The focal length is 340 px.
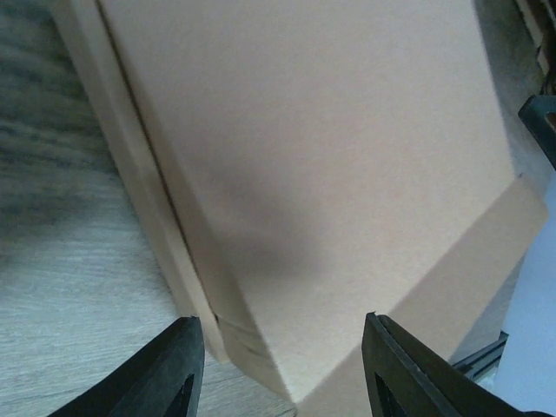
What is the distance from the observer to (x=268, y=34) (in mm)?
111

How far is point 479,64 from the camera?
189mm

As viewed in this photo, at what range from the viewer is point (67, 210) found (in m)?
0.115

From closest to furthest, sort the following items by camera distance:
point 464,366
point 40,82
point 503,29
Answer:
point 40,82, point 503,29, point 464,366

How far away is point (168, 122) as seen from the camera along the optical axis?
9.2 centimetres

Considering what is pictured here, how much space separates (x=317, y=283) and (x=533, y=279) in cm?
69.8

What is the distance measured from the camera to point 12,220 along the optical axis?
0.106 metres

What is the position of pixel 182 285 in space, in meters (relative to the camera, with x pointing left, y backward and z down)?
(0.036, -0.126, 0.027)

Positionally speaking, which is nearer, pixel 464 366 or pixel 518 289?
pixel 464 366

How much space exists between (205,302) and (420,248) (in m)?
0.097

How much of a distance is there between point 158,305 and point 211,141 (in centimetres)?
8.4

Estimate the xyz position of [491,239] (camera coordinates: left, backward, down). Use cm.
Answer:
(-11.6, -18.7, 1.5)

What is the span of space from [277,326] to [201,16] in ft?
0.320

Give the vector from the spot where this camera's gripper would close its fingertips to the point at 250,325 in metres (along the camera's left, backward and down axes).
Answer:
(0.011, -0.015, 0.002)

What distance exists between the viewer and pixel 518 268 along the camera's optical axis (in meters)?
0.607

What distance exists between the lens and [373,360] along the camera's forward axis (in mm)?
85

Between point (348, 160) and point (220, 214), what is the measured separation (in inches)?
2.26

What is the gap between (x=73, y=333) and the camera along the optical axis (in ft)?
0.412

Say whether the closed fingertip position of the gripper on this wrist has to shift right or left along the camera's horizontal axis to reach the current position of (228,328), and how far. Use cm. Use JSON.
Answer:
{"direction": "left", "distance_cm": 2.0}

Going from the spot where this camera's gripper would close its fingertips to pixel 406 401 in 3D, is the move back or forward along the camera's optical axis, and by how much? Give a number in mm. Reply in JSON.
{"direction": "back", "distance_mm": 30}

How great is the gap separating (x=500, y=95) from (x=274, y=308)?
1.199ft

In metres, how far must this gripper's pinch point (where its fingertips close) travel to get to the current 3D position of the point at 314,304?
0.028

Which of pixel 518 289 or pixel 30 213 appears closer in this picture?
pixel 30 213

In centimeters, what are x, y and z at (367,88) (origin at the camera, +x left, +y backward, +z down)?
(-3.5, -13.7, -5.0)

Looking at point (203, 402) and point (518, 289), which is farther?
point (518, 289)

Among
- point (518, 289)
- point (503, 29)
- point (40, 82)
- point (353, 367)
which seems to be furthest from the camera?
point (518, 289)

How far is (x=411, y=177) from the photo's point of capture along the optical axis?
0.153 m
